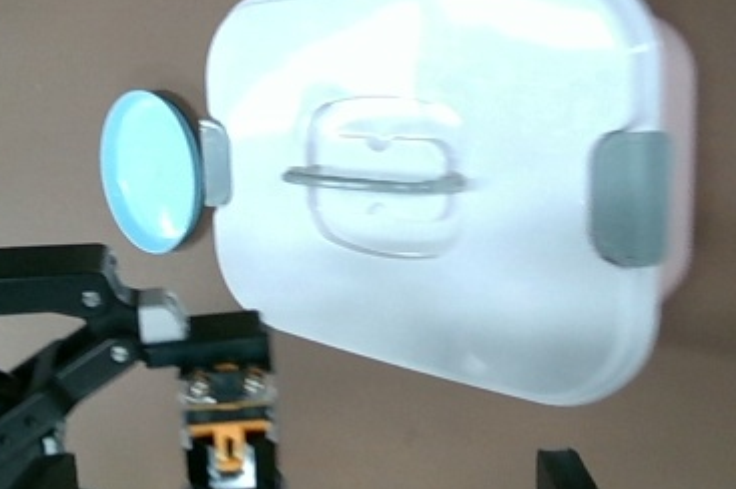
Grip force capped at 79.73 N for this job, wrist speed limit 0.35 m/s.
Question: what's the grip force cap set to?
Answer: 79.73 N

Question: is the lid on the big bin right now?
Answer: Yes, the lid is on the bin.

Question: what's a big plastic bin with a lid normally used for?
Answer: It's used for storing things and keeping them covered.

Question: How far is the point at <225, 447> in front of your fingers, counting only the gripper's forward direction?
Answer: 5.9 cm.

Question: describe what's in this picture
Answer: A white lidded plastic bin with grey latches sits on a brown surface next to a small light blue dish, with black robot gripper parts at the lower left.

